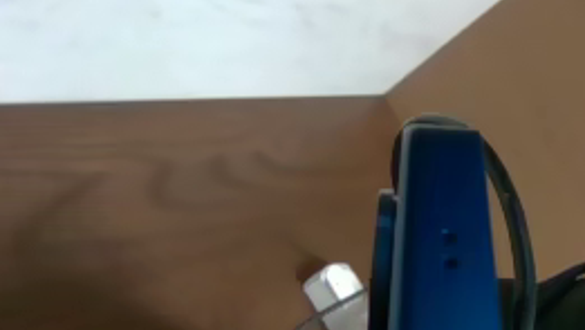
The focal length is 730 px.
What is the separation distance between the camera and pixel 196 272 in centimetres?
61.4

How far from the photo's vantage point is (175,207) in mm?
645

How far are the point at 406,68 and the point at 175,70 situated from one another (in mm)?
476

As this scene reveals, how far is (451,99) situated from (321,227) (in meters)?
0.364

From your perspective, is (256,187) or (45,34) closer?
(45,34)

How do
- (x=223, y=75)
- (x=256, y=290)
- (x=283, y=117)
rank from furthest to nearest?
1. (x=283, y=117)
2. (x=223, y=75)
3. (x=256, y=290)

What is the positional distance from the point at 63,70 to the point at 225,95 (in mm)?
238

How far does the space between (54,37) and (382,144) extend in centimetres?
58.2

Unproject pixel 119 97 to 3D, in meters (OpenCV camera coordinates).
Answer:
(-0.146, -0.057, 0.669)

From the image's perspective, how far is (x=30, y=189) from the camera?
54.6cm

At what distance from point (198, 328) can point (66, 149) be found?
171 millimetres

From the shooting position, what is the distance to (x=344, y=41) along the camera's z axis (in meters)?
0.828

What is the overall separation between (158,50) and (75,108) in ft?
0.266

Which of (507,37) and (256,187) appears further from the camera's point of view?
(507,37)

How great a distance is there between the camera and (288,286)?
27.27 inches

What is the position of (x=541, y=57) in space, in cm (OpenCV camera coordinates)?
(34.0, -14.8, 96.7)

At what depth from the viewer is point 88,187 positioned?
0.587m

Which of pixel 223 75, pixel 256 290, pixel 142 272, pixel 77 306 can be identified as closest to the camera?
pixel 77 306

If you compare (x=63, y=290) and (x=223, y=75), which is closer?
(x=63, y=290)

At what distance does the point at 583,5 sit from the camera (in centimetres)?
92.5

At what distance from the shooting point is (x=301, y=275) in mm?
717

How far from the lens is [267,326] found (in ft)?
2.091

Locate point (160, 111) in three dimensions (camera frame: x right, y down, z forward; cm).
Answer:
(-11.8, -4.8, 70.5)
